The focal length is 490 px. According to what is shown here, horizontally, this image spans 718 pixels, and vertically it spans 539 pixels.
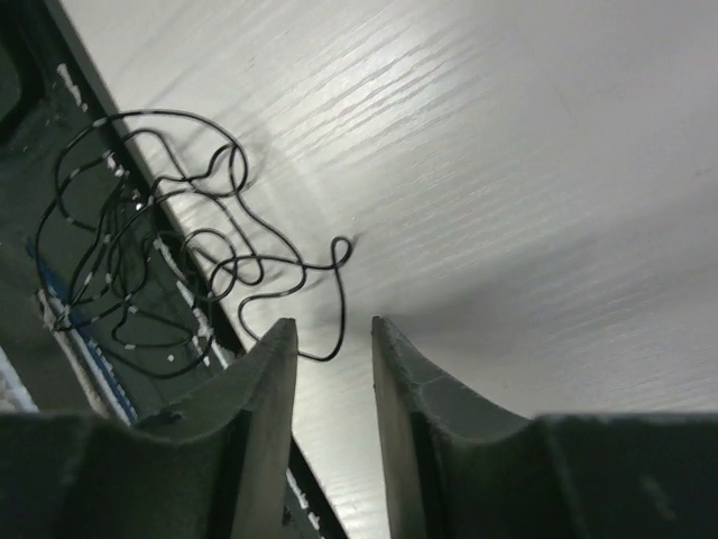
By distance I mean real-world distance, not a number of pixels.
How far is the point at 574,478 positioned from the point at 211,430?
0.048 meters

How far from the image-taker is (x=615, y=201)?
122mm

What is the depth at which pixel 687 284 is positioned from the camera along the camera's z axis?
122 mm

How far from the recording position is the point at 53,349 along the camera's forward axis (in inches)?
8.07

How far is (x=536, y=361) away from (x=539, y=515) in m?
0.112

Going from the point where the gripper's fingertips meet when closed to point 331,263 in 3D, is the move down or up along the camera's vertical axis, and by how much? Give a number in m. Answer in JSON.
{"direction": "up", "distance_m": 0.019}

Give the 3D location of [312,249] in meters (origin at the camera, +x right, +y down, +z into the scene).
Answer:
(-0.015, -0.006, 0.153)

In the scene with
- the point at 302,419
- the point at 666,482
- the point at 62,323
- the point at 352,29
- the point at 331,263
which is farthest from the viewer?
the point at 62,323

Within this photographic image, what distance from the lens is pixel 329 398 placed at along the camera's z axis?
0.547 ft

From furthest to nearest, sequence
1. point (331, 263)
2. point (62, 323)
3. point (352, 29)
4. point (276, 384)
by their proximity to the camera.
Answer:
point (62, 323) → point (331, 263) → point (352, 29) → point (276, 384)

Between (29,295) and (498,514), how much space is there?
0.221 meters

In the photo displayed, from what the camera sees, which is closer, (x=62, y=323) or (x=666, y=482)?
(x=666, y=482)

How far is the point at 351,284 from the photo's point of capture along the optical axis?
15.2cm

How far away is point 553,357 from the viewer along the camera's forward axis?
0.138 meters

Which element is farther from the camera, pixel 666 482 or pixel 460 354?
pixel 460 354

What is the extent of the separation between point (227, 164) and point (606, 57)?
0.359ft

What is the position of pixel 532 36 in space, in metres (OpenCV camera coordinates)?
(0.042, -0.056, 0.119)

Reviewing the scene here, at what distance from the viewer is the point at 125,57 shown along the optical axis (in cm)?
15.8

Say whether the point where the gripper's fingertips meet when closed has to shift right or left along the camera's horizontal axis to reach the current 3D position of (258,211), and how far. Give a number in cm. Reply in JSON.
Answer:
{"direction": "left", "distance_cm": 2.4}

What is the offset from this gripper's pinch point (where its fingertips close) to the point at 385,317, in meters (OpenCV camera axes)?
(0.016, -0.003, 0.002)

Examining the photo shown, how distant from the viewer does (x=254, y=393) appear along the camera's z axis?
86 millimetres

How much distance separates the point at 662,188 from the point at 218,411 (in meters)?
0.112

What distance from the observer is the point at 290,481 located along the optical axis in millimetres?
182

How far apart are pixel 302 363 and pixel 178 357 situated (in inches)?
2.07

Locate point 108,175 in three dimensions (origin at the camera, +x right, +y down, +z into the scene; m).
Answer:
(-0.091, -0.034, 0.171)

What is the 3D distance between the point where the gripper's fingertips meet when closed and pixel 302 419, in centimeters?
4.5
